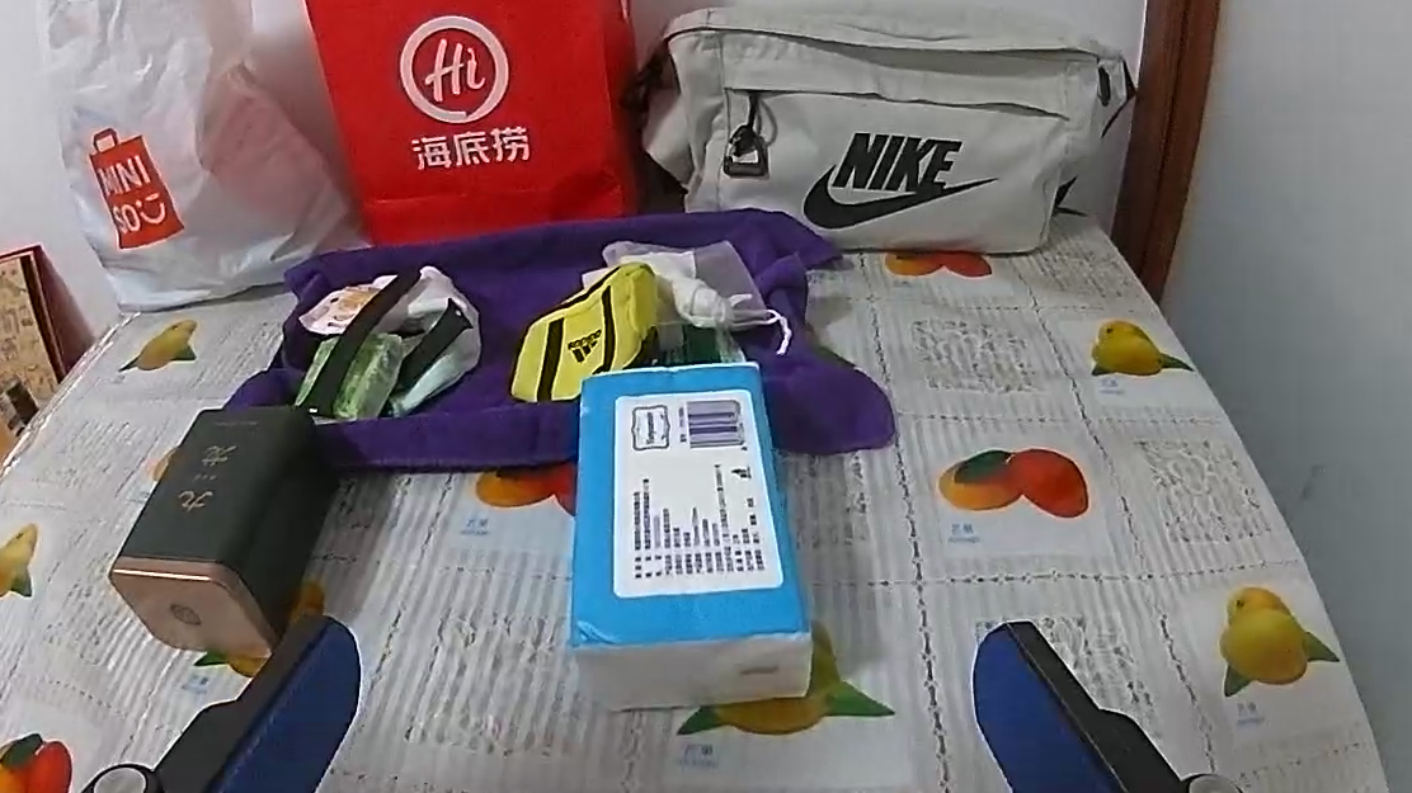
Input: I'm wondering whether the blue box is less wide than 20 cm. Answer yes or no.
Output: Yes
Input: Estimate the camera's range to the purple towel at [824, 400]. Use centimeters. Tell me briefly.
Output: I'd say 41.1 cm.
